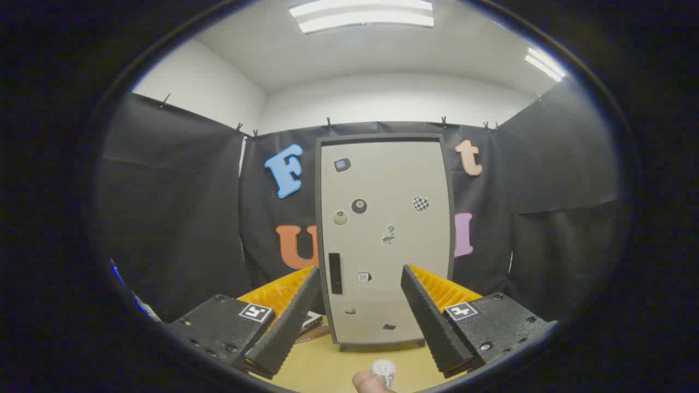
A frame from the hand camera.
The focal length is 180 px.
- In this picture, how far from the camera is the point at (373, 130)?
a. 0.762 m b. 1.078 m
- b.
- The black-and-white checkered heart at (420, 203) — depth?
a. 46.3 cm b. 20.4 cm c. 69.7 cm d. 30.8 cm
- a.
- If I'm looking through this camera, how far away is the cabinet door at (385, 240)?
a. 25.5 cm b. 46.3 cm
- b.
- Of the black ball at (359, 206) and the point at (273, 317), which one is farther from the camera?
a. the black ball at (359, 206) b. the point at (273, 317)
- a.
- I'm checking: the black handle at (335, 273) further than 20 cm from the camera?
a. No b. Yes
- b.
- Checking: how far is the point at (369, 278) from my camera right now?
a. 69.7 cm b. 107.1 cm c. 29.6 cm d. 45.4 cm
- d.
